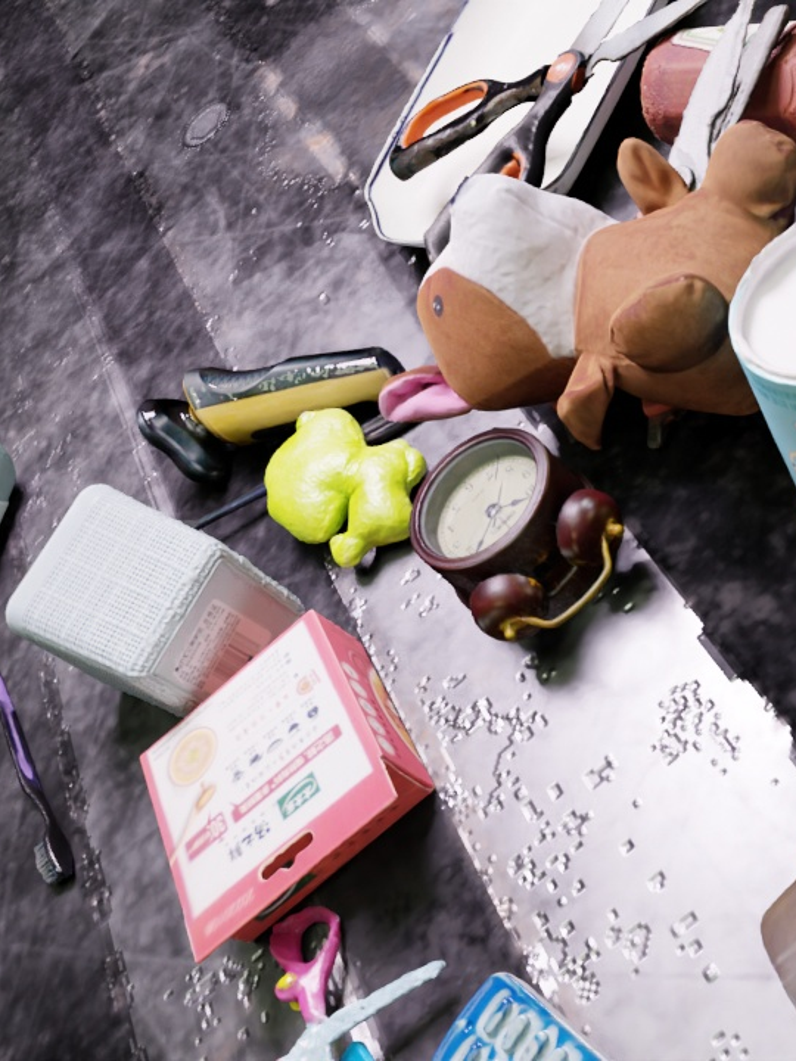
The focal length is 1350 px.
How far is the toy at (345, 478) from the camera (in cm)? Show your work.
Edge pixels: (266, 465), (408, 538)
Actual size ≈ 8.3 cm
Apparent size = √((408 - 266)² + (538 - 465)²) = 160 px
Distance = focal length · actual size / apparent size = 1350 · 8.3 / 160 = 70.0 cm
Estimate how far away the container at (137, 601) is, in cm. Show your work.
Edge pixels: (45, 543), (252, 658)
Actual size ≈ 12.1 cm
Apparent size = √((252 - 45)² + (658 - 543)²) = 237 px
Distance = focal length · actual size / apparent size = 1350 · 12.1 / 237 = 68.9 cm
